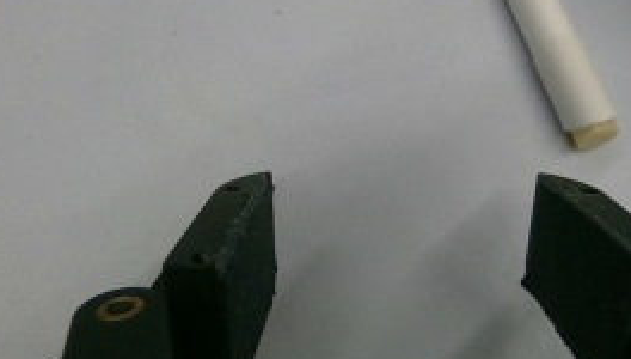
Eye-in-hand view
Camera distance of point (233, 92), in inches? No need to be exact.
6 in.

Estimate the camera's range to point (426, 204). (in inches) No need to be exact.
5 in.

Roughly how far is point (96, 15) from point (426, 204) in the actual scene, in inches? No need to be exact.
4 in.

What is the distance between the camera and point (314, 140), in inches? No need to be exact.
5 in.

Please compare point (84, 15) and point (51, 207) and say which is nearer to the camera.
Point (51, 207).

